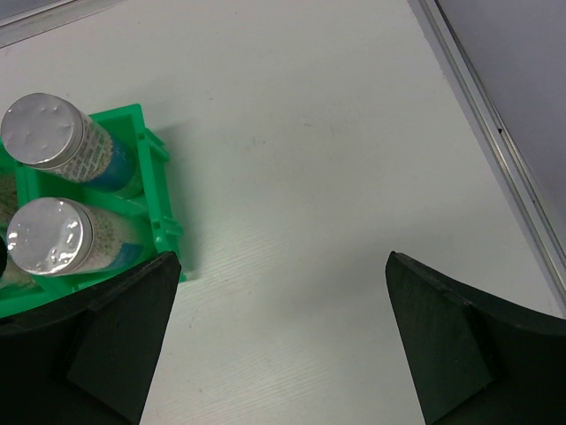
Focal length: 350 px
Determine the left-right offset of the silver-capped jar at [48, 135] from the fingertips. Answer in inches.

About 6.9 in left.

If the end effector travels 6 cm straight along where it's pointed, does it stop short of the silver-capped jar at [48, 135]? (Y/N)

Y

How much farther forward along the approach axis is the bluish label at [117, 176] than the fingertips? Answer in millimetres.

Looks like 164 mm.

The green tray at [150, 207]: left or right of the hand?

Easy: left.

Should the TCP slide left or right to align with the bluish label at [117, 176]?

Left, that's it.

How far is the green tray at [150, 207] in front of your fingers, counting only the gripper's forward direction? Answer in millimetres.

Estimated 133 mm.

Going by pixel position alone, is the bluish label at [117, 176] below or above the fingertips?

The bluish label at [117, 176] appears above the fingertips in the photo.

